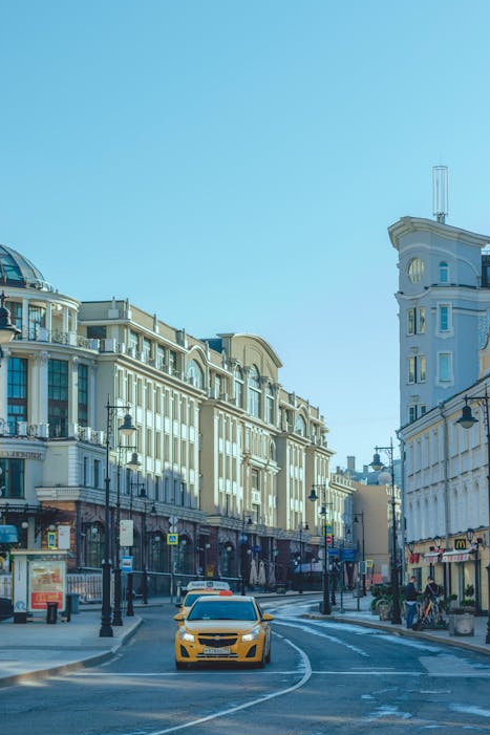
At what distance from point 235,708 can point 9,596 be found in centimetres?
4587

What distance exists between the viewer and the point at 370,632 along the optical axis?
1790 inches

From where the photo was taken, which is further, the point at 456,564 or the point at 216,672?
the point at 456,564

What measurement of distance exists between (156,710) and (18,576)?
31141 millimetres

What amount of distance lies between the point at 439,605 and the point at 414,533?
33.6m

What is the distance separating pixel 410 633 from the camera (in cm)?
4284

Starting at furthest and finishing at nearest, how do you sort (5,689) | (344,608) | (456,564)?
(344,608), (456,564), (5,689)

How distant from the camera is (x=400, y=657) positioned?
30858 mm

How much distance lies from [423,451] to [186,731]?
61.2 metres

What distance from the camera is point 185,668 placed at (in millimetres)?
26504

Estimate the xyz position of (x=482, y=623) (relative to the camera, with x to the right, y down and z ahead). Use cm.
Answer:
(912, 984, 5234)

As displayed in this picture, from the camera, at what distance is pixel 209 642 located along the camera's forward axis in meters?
26.0

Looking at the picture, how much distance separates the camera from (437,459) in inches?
2807

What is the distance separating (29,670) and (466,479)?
1668 inches

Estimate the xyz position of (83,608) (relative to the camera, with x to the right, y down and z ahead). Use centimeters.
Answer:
(-873, 1304, 7358)

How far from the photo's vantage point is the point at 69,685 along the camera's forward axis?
22.8 meters

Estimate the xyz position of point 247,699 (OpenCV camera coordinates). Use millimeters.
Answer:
(30, 4714, 19299)

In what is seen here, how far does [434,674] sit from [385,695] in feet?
17.5

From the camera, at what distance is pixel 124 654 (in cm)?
3244

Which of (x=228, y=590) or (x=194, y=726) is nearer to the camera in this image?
(x=194, y=726)

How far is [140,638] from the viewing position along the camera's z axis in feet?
137

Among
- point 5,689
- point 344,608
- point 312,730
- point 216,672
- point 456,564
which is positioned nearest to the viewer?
point 312,730
